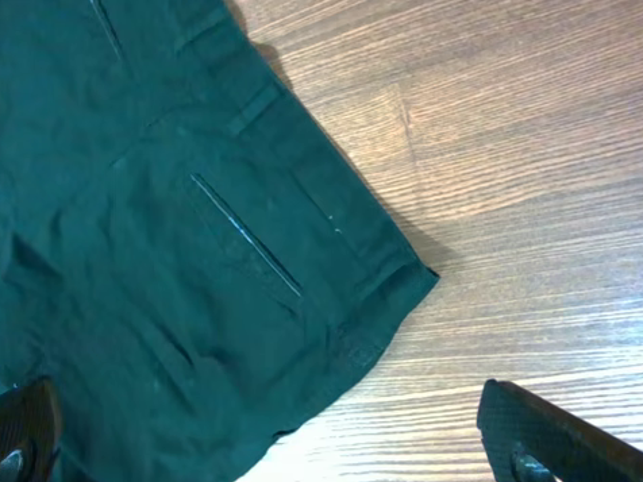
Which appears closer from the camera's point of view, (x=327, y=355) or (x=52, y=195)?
(x=327, y=355)

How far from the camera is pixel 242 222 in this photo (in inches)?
13.52

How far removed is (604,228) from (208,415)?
327 millimetres

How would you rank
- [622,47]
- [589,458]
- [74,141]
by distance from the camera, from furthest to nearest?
[74,141] → [622,47] → [589,458]

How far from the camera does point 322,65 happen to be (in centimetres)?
31.6

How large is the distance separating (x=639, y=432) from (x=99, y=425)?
1.418 ft

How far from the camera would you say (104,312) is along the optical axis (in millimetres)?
385

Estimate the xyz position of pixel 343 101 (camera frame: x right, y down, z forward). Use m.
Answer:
(0.015, -0.100, 0.317)

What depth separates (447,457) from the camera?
0.335 metres

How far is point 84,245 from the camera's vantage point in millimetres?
381

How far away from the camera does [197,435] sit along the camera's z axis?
14.83 inches

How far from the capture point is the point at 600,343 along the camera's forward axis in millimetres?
303

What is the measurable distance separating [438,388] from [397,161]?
16.7 centimetres

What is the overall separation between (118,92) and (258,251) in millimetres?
181

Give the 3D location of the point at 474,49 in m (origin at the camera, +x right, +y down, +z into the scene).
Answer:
(0.099, -0.125, 0.295)

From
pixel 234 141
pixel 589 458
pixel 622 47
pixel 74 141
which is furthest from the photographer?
pixel 74 141

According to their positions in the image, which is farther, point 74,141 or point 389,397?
point 74,141

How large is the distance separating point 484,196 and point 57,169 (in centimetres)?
35.8

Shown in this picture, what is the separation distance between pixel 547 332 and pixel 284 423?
207 millimetres

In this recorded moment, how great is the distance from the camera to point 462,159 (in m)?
0.306

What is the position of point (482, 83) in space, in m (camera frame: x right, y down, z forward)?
(0.105, -0.103, 0.296)

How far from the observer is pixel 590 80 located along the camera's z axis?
11.18 inches
